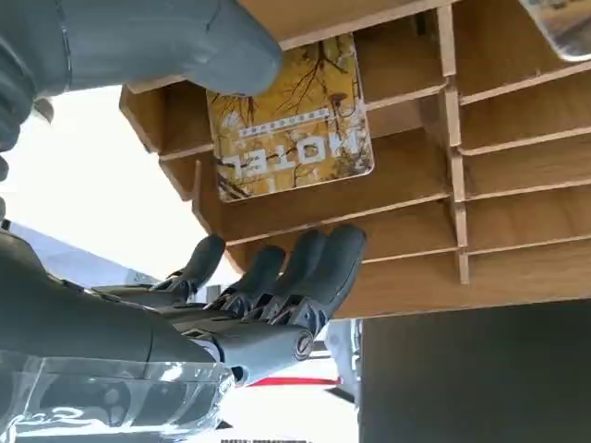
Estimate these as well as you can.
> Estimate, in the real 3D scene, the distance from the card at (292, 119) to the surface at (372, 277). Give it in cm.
10cm
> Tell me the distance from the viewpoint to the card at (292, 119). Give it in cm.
14cm
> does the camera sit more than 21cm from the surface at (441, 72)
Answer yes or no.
no
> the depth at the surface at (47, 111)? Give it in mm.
242mm
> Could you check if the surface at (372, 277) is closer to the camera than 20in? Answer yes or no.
yes
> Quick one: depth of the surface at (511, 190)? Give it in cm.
15cm
